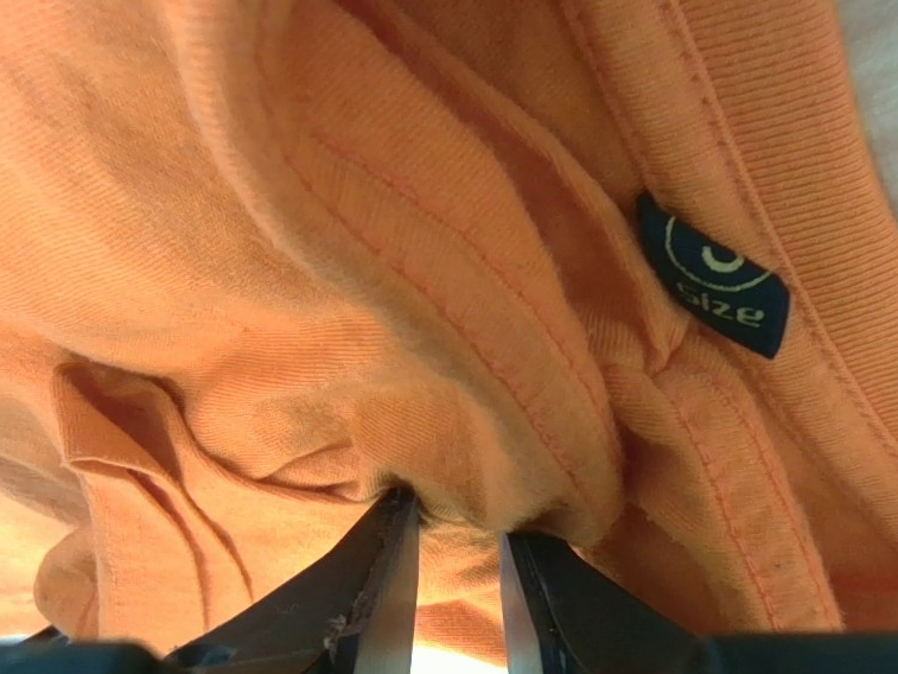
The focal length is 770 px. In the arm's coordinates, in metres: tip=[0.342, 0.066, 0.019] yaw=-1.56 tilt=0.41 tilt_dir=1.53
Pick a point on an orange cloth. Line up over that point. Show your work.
Orange cloth: at (239, 284)
Where the gripper would land: (455, 504)
Offset right in the image ≈ -0.025 m
Offset up in the image ≈ 0.057 m
Image right, in the arm's axes = (cos(yaw), sin(yaw)) = (cos(-1.56), sin(-1.56)) = (0.011, -1.000)
Image up, in the arm's axes = (-sin(yaw), cos(yaw)) = (1.000, 0.011)
Move = offset right × image right + offset up × image up = -0.025 × (0.011, -1.000) + 0.057 × (1.000, 0.011) = (0.057, 0.026) m
Target = tip + move = (0.342, 0.066) + (0.057, 0.026) = (0.399, 0.092) m
Length of the move = √(0.057² + 0.026²) = 0.063 m
Lined up already (within 0.02 m)? 0.063 ≥ 0.02, so no
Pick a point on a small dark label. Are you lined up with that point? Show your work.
Small dark label: at (724, 286)
Where the gripper would land: (455, 504)
Offset right in the image ≈ 0.036 m
Offset up in the image ≈ 0.067 m
Image right, in the arm's axes = (cos(yaw), sin(yaw)) = (cos(-1.56), sin(-1.56)) = (0.011, -1.000)
Image up, in the arm's axes = (-sin(yaw), cos(yaw)) = (1.000, 0.011)
Move = offset right × image right + offset up × image up = 0.036 × (0.011, -1.000) + 0.067 × (1.000, 0.011) = (0.067, -0.035) m
Target = tip + move = (0.342, 0.066) + (0.067, -0.035) = (0.409, 0.031) m
Length of the move = √(0.067² + (-0.035)²) = 0.076 m
Lined up (within 0.02 m)? 0.076 ≥ 0.02, so no
